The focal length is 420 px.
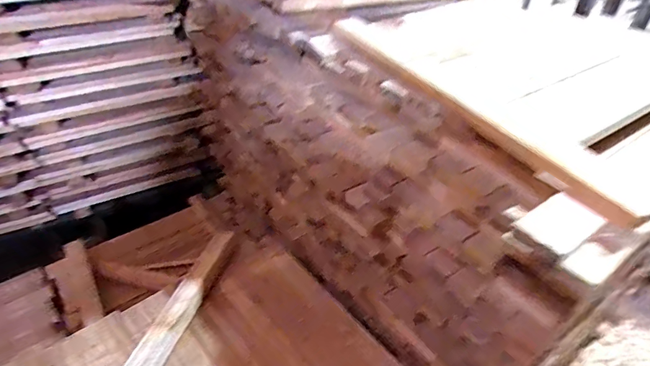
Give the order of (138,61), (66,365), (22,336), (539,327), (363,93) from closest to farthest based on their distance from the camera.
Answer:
(539,327)
(363,93)
(66,365)
(22,336)
(138,61)

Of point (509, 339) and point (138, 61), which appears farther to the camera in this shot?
point (138, 61)

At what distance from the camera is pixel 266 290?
0.87 m

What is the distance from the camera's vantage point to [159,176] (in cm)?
151.0

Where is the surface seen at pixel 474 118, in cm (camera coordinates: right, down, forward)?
(15.5, -6.7, 43.4)

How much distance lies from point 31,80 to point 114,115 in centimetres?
23.8

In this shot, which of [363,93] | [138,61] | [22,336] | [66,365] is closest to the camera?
[363,93]

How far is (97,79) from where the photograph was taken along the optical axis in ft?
4.16

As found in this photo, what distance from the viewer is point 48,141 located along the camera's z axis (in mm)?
1244

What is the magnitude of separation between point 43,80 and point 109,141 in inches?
9.88

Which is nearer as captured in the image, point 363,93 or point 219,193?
point 363,93

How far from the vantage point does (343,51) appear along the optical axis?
2.039 feet

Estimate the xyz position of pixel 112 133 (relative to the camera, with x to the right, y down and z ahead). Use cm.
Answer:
(-68.1, -15.8, 134.3)

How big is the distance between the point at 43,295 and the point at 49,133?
1.559ft

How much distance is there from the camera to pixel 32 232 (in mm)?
1379

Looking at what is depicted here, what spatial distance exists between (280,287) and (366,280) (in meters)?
0.19

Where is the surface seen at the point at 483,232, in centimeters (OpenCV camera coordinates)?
(18.6, 5.8, 49.2)

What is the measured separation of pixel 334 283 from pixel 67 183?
3.222ft

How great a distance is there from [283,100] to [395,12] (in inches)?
10.23

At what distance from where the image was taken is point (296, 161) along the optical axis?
0.85m

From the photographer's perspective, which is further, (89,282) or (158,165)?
(158,165)

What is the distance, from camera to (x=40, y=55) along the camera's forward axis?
1.13 meters

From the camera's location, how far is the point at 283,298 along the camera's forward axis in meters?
0.85
